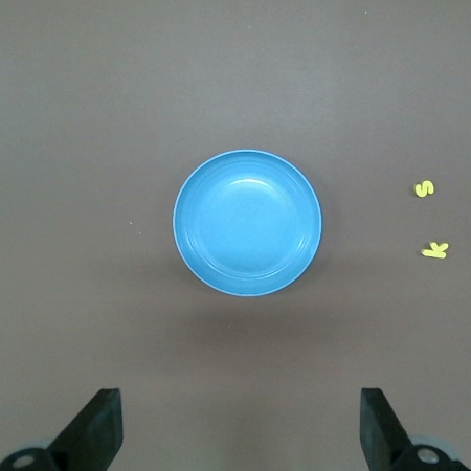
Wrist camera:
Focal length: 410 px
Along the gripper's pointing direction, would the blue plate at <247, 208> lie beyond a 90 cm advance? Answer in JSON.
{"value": false}
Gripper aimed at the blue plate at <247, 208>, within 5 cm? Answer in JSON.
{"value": false}
